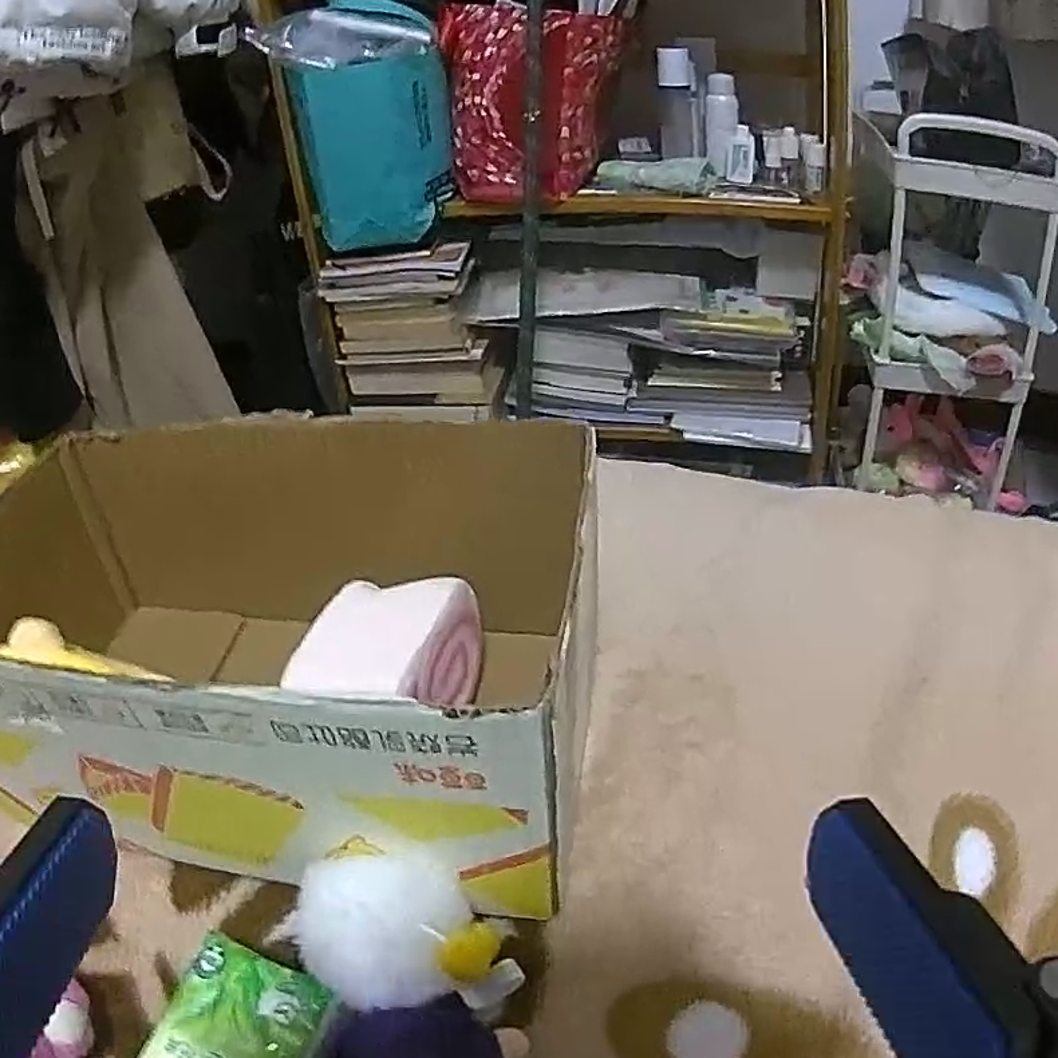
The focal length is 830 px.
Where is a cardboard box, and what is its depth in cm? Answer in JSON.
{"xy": [334, 765], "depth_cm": 22.3}
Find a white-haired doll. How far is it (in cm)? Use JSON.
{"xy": [401, 1046], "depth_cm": 21.1}
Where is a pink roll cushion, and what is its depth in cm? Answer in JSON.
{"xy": [394, 640], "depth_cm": 30.0}
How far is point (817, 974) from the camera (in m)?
0.237
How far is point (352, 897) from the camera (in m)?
0.235
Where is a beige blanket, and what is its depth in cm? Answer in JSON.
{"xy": [936, 644], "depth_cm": 34.1}
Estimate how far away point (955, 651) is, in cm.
33.5
